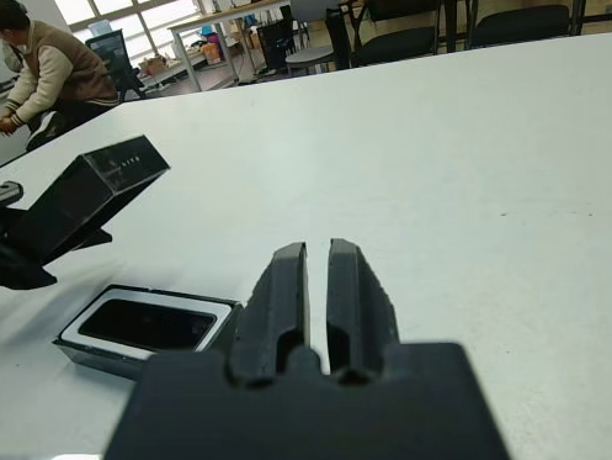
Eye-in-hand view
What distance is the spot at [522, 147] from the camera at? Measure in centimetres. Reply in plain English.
The depth of the spot at [522, 147] is 28.8 centimetres.
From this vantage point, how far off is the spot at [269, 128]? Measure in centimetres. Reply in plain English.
Looking through the camera, the spot at [269, 128] is about 48.4 centimetres away.
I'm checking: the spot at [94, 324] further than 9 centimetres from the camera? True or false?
true
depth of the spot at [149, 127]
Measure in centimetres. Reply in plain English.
The spot at [149, 127] lies at roughly 65.3 centimetres from the camera.
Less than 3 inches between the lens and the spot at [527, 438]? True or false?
false
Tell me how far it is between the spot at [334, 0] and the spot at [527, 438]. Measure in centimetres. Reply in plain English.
Taking depth into account, the spot at [334, 0] and the spot at [527, 438] are 254.6 centimetres apart.
